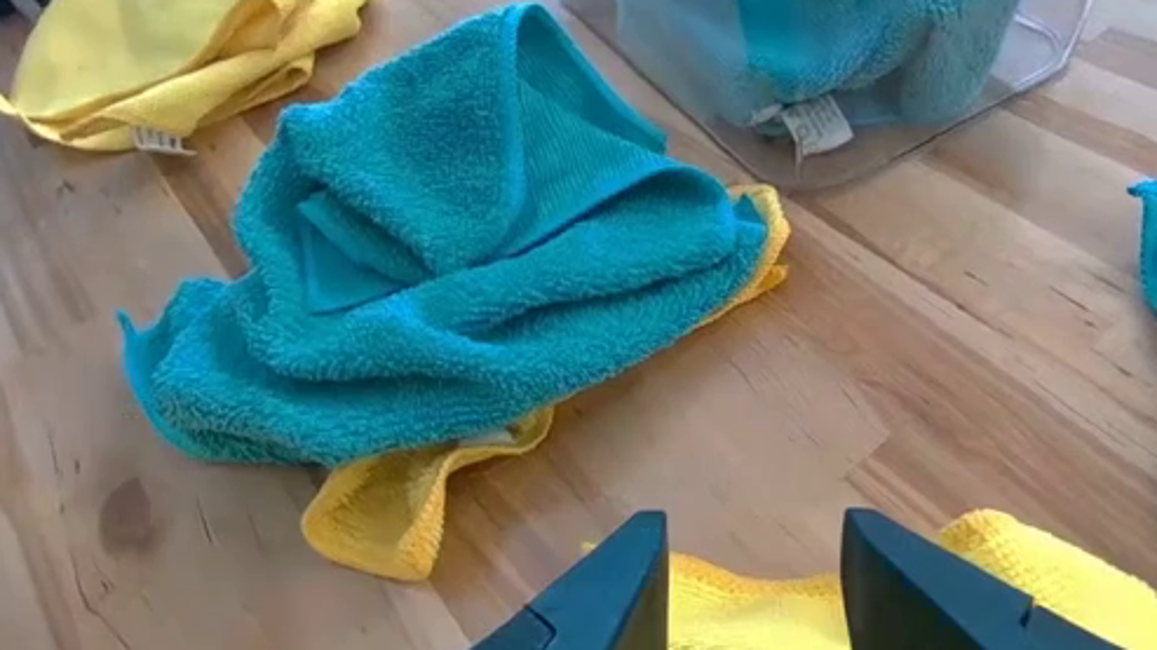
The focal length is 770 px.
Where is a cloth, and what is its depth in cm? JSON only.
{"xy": [754, 48], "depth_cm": 26.9}
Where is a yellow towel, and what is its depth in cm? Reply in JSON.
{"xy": [144, 57], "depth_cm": 39.5}
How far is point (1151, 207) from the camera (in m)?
0.24
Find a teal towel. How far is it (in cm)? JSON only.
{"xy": [486, 245], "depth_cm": 23.8}
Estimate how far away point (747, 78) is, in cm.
27.2
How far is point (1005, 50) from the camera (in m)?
0.32
